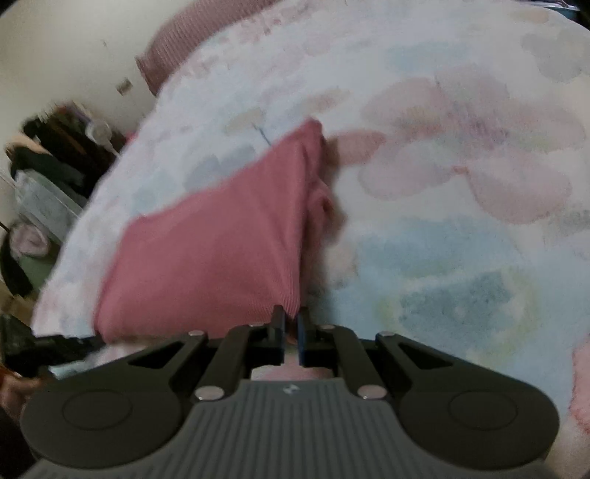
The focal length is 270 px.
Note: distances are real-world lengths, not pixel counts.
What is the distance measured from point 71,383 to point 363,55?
0.565 meters

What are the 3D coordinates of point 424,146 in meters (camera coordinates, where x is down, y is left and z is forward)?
(-0.096, -0.125, 0.229)

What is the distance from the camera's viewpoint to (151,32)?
1.604 m

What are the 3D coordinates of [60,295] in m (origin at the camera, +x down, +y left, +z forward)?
(0.145, 0.708, 0.620)

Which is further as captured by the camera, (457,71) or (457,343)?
(457,71)

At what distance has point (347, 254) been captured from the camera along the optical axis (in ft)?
0.696

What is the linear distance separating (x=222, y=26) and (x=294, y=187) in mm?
1885

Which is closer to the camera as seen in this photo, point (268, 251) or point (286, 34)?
point (268, 251)

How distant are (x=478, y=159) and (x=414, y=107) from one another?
0.112 meters

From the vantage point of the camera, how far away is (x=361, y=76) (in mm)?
362

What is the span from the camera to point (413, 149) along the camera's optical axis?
0.765ft

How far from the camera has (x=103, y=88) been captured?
6.427 feet

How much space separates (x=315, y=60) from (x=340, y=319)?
0.566 m

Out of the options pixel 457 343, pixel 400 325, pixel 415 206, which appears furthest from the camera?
pixel 415 206

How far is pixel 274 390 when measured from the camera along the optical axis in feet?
0.201

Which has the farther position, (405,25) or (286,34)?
(286,34)

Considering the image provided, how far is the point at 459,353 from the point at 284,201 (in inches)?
6.88

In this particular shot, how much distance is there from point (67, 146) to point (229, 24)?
1757 millimetres

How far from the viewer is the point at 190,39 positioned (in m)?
1.472

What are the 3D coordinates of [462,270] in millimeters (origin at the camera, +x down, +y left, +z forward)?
(14, -111, 156)

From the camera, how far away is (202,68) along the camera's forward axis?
1.306m

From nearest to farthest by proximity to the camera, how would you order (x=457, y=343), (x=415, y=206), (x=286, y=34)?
1. (x=457, y=343)
2. (x=415, y=206)
3. (x=286, y=34)

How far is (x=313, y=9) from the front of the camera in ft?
3.201
